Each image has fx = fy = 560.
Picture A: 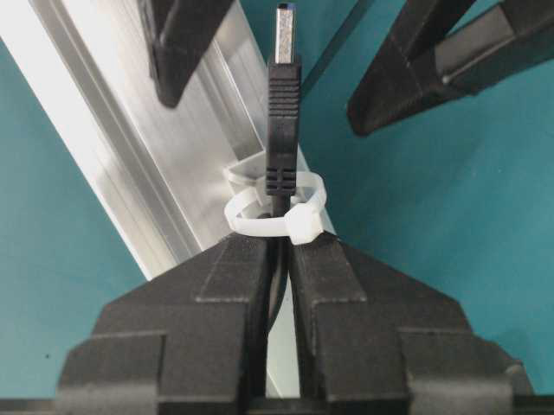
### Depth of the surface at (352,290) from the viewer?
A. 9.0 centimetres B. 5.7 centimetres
A

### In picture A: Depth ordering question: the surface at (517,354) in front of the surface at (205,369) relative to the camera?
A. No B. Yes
A

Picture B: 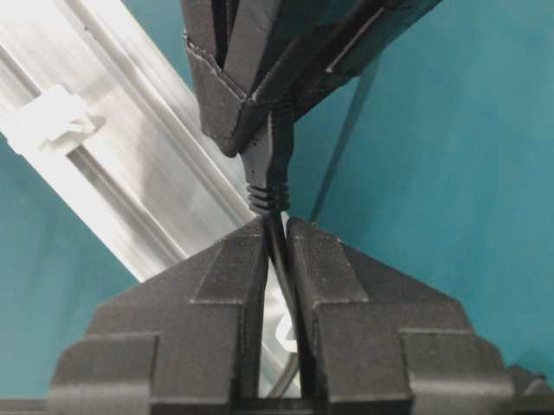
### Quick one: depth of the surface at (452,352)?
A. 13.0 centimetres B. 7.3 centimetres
B

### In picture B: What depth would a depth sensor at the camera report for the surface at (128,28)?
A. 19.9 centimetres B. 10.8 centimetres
A

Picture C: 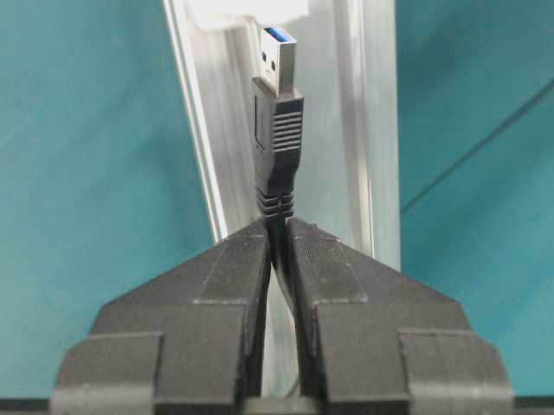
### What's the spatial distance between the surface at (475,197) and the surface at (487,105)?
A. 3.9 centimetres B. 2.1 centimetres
A

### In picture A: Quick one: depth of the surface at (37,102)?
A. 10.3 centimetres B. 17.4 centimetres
B

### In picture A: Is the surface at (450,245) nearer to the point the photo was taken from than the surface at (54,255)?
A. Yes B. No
B

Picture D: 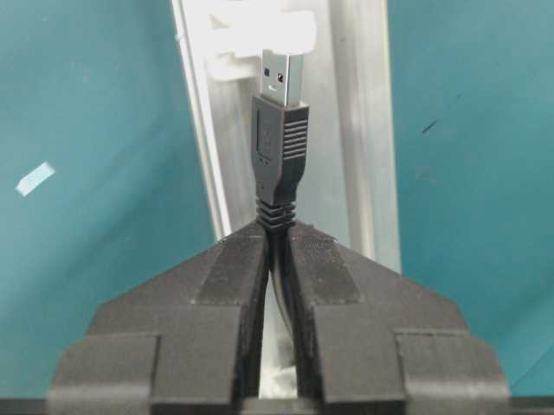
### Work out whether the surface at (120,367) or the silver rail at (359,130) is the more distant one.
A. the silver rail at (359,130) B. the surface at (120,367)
A

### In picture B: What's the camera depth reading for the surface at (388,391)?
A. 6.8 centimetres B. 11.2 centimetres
A

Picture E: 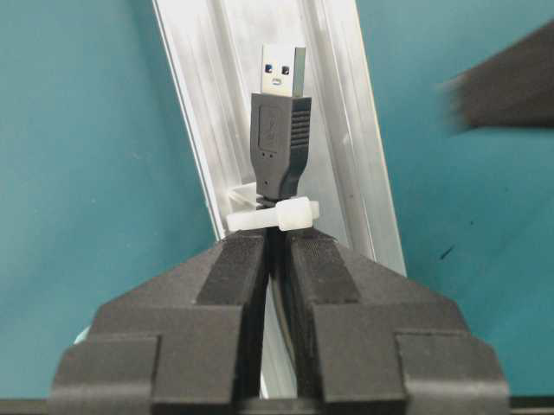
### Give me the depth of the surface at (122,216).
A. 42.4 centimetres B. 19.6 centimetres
B

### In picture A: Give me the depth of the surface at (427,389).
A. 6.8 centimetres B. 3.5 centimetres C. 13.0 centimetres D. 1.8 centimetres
A

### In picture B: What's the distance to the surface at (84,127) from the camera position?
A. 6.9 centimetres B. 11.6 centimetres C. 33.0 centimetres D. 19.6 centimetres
D

